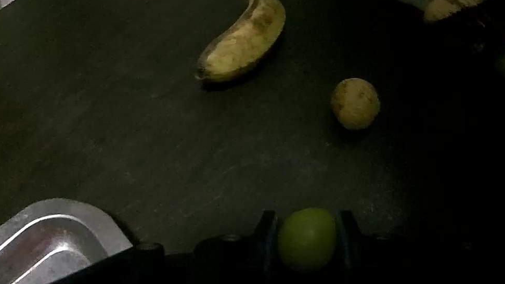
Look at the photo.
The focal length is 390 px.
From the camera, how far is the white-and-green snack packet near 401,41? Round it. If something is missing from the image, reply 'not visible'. not visible
please estimate depth for the shiny metal tray
Round it. If something is missing from the image, reply 'not visible'. ~14 cm
Does the photo show a banana? (Y/N) Y
